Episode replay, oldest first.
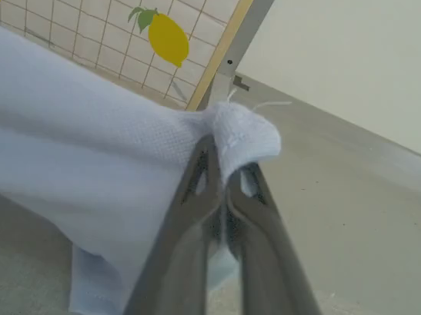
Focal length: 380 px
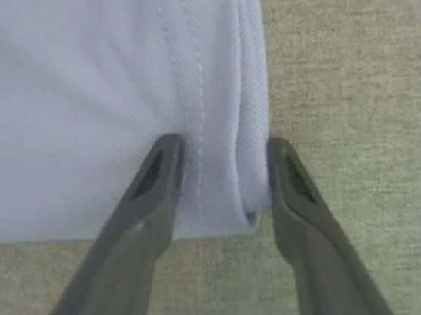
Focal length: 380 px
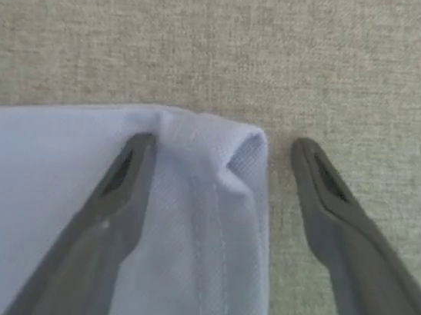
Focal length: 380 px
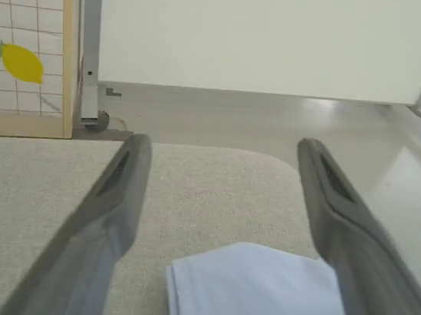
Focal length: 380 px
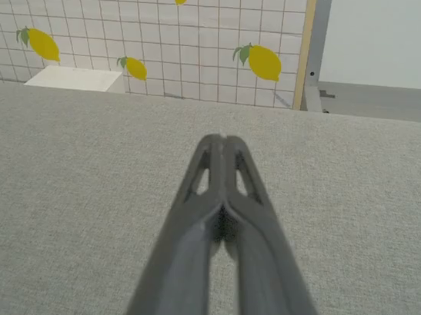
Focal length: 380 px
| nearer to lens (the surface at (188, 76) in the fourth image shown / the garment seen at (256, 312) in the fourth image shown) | garment seen at (256, 312) in the fourth image shown |
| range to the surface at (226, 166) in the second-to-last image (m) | 0.43 |
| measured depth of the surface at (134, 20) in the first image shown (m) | 0.64 |
